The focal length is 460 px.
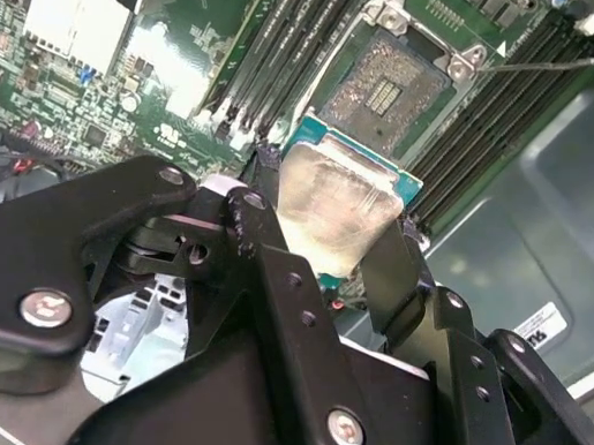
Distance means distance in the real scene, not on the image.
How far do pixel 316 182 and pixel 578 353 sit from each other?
136mm

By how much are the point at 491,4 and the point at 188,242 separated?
207 mm

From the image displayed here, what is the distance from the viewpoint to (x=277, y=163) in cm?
13.8

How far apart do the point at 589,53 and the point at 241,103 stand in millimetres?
187

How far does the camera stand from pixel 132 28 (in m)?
0.244

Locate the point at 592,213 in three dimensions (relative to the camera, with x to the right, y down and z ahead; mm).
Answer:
(140, -4, 214)

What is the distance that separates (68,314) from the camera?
6.1cm

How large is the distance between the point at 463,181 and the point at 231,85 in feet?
0.498

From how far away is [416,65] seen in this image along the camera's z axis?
0.247 m

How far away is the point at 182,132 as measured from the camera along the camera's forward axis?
27.6 centimetres

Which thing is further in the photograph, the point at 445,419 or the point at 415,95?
the point at 415,95

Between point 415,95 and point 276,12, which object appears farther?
point 415,95

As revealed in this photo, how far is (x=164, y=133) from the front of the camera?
0.907 feet

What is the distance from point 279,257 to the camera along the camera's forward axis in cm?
9.0

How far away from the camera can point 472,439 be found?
7.1 centimetres

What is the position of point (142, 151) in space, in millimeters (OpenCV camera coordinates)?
(-95, -44, 284)

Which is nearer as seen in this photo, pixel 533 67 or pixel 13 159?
pixel 533 67

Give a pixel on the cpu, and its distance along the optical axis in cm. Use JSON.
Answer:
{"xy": [331, 206], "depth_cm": 14.1}
